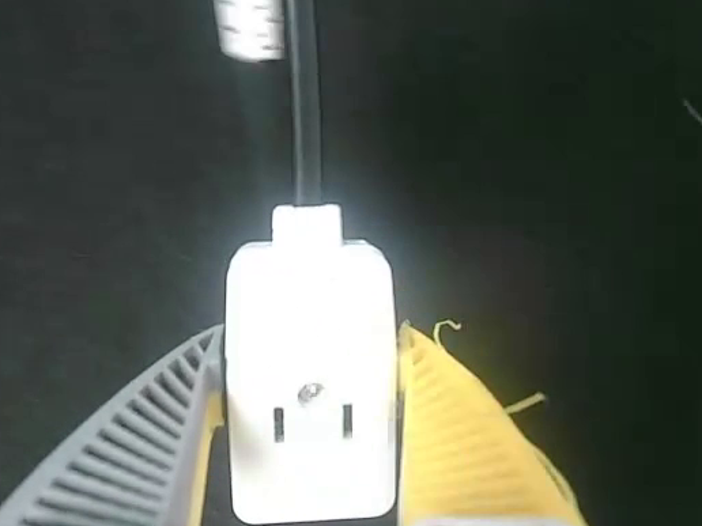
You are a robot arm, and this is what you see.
far object the point at (389, 34) vs the point at (559, 457)	the point at (559, 457)
far object the point at (329, 500) vs the point at (392, 124)	the point at (392, 124)
far object the point at (397, 301) vs the point at (302, 496)	the point at (397, 301)
